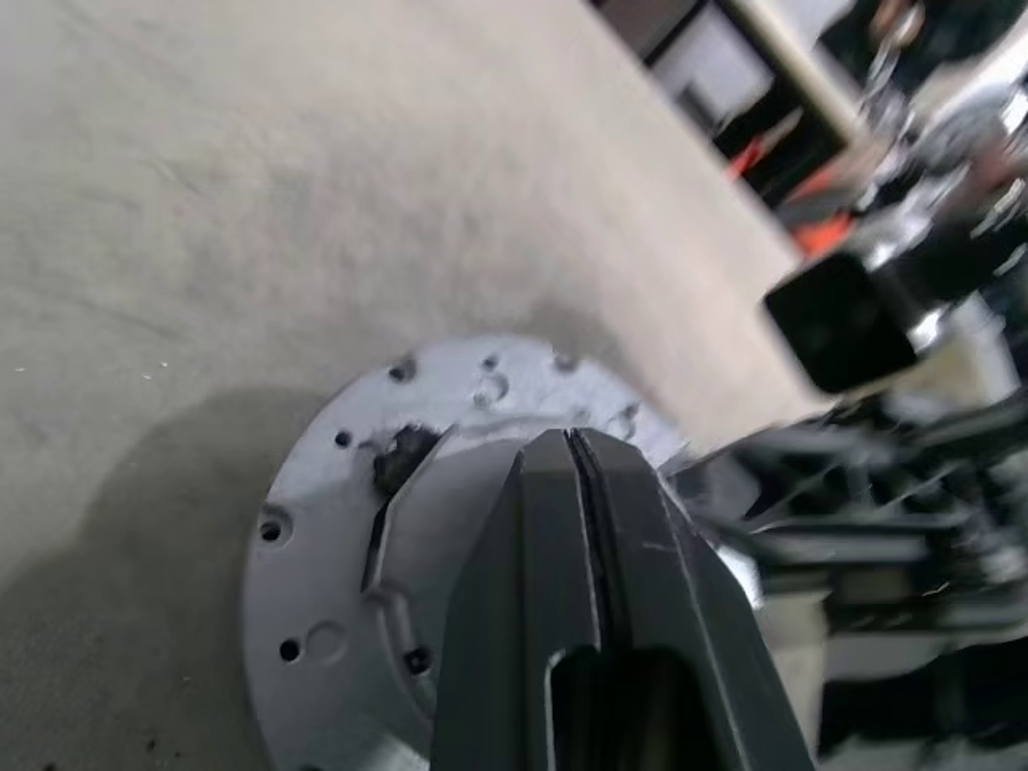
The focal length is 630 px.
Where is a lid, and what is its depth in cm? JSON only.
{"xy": [346, 532], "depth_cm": 9.8}
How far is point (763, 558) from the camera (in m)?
0.109
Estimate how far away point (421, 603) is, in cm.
9.5
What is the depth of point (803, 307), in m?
0.185
